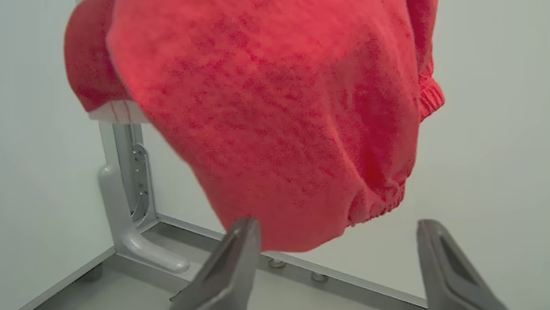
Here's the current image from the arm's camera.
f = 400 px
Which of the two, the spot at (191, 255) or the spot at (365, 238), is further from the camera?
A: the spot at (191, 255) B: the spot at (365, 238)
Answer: A: the spot at (191, 255)
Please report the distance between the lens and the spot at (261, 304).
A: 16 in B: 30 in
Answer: B: 30 in
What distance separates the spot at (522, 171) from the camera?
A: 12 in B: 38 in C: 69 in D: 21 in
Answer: D: 21 in
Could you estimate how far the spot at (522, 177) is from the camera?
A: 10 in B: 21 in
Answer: B: 21 in
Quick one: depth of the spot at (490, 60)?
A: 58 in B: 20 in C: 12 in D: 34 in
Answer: B: 20 in
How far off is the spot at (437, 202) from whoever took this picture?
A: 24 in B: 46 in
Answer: A: 24 in
